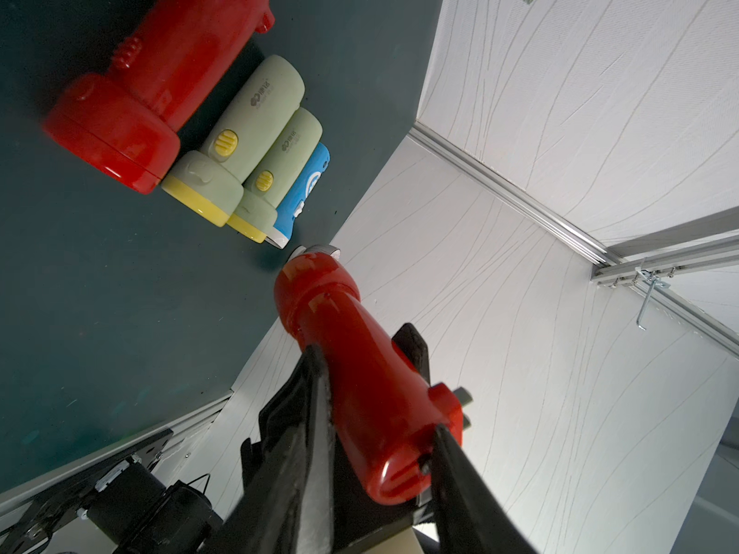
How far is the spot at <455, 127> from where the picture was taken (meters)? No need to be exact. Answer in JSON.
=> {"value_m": 0.71}
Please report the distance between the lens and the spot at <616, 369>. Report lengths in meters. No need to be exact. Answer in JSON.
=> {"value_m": 0.72}
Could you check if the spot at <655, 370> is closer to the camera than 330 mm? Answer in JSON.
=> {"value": false}
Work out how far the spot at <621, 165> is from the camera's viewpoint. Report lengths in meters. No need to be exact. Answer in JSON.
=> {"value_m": 0.53}
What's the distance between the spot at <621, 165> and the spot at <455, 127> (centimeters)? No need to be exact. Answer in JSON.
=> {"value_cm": 33}
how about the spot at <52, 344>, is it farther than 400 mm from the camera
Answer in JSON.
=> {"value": false}
